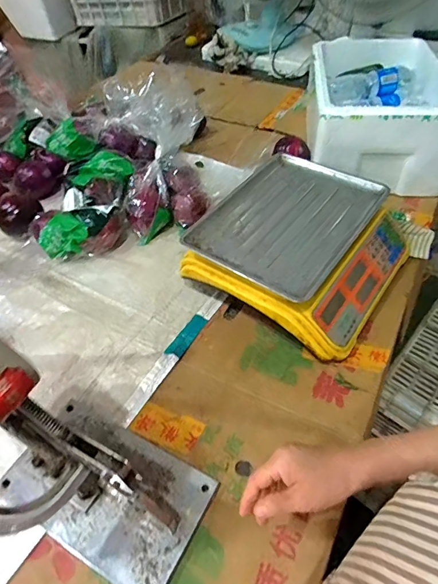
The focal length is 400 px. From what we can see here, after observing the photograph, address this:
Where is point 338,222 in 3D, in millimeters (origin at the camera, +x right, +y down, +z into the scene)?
(201, -116, 664)

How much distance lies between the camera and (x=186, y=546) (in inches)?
17.97

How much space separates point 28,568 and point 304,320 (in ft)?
1.530

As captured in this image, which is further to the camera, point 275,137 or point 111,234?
point 275,137

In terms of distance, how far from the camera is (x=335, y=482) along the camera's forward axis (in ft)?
1.193

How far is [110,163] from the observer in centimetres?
82.0

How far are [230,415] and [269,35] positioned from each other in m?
1.081

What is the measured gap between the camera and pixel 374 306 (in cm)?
66.0

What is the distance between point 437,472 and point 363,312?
1.079ft

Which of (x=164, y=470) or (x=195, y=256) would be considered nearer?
(x=164, y=470)

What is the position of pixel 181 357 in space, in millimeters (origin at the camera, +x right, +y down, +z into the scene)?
(-61, 107, 647)

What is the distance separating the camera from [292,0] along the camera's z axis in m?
1.117

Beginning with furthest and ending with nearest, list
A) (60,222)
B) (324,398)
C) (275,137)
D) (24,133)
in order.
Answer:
(275,137)
(24,133)
(60,222)
(324,398)

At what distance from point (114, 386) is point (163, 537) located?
0.230m

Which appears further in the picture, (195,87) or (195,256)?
(195,87)

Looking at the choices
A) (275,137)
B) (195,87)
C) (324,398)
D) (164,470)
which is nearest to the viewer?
(164,470)

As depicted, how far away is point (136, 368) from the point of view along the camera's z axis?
0.637m

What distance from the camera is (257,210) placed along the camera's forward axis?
68.7 cm

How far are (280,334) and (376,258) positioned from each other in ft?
0.700

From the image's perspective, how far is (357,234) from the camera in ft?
2.175

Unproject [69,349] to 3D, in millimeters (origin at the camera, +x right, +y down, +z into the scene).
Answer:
(-248, 95, 655)

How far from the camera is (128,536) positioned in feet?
1.526

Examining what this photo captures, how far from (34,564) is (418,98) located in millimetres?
1019
